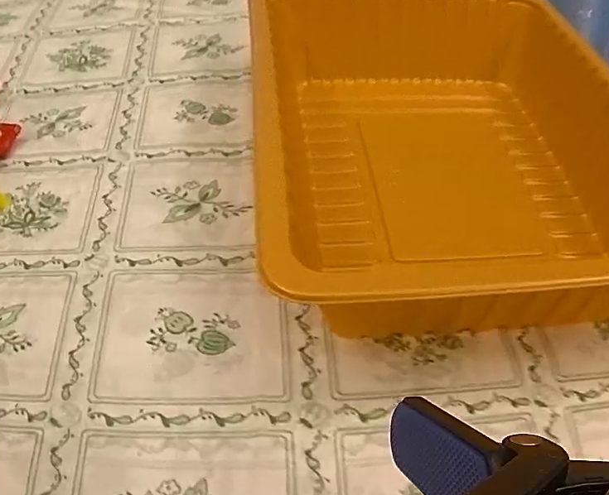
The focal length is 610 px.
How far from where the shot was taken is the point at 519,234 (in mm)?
326

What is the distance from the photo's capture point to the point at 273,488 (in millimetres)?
222

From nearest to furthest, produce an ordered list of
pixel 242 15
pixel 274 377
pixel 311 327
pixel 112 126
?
1. pixel 274 377
2. pixel 311 327
3. pixel 112 126
4. pixel 242 15

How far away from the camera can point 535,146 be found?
0.382m

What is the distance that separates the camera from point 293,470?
22.8cm

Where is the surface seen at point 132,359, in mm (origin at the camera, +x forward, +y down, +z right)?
(259, 49, -73)

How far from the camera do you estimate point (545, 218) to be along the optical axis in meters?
0.336

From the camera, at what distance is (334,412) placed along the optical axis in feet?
0.809

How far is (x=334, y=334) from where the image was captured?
275mm

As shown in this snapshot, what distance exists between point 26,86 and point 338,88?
22.7 cm

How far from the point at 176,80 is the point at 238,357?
0.236 meters

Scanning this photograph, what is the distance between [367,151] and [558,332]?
157 mm

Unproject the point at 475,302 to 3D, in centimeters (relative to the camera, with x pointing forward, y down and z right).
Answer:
(24.6, 2.2, 7.0)

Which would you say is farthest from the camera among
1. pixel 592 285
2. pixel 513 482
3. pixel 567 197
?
pixel 567 197

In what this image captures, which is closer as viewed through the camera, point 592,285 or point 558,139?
point 592,285

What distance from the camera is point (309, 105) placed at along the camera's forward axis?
0.400m

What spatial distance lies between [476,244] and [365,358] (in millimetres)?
96

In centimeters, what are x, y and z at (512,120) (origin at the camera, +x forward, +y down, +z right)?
(40.0, -8.5, 14.3)

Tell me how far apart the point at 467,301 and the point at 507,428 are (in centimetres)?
5.6

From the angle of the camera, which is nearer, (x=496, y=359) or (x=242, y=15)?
(x=496, y=359)

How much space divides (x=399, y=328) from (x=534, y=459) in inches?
7.10

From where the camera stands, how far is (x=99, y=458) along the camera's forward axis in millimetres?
225

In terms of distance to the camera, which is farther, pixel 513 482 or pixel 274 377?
pixel 274 377
